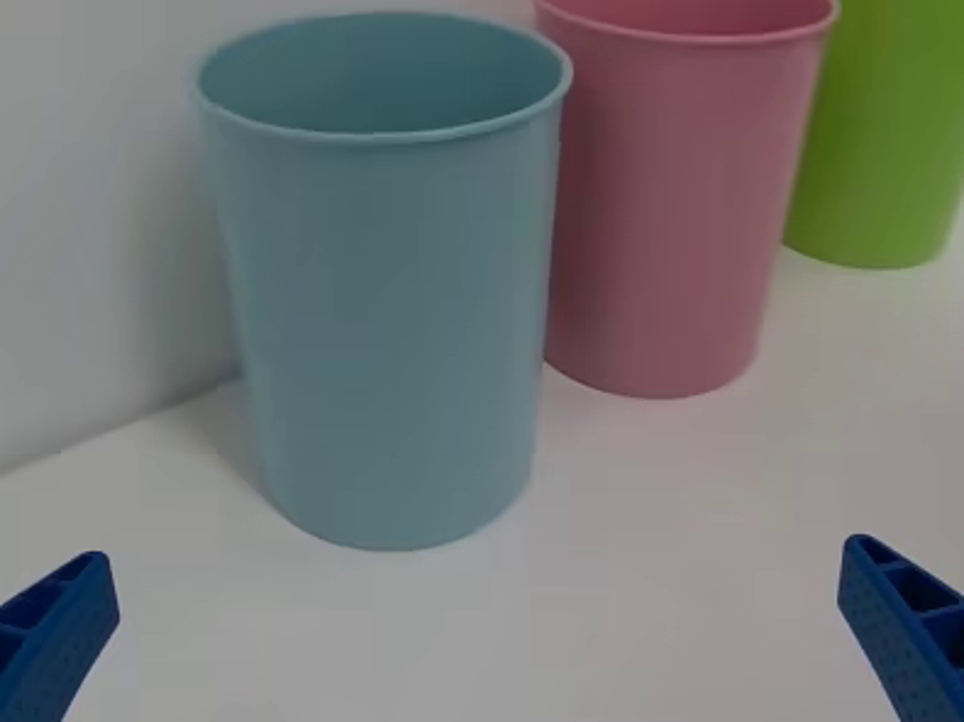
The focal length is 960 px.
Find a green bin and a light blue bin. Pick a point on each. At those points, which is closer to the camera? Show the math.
Green bin: pixel (901, 91), depth: about 64.0 cm
Light blue bin: pixel (386, 298), depth: about 39.6 cm
Depths: 39.6 < 64.0
Answer: light blue bin
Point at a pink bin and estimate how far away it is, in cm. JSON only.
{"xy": [667, 189], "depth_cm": 50.5}
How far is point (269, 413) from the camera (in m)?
0.453
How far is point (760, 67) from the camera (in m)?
0.471
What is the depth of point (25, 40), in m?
0.433
